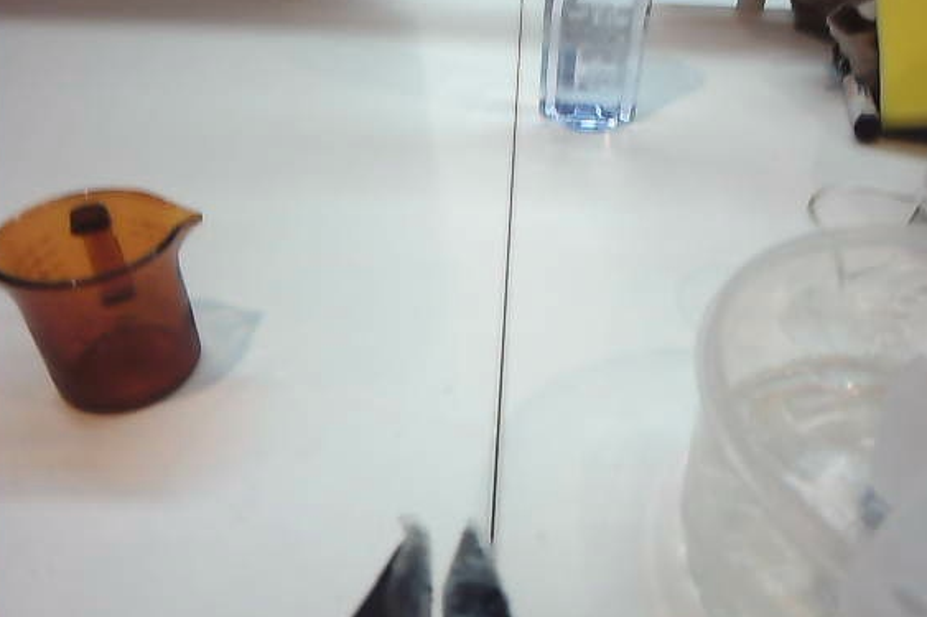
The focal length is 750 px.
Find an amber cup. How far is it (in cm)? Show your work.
Pixel: (86, 262)
Edges: (90, 191), (90, 410)
Span in the image = 410 − 191 = 219 px
Physical span ≈ 7.7 cm
Depth = focal length × physical span / span in the image = 750 × 7.7 / 219 = 26.4 cm
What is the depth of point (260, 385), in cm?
27.8
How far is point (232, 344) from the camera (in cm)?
29.5
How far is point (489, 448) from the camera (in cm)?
25.8
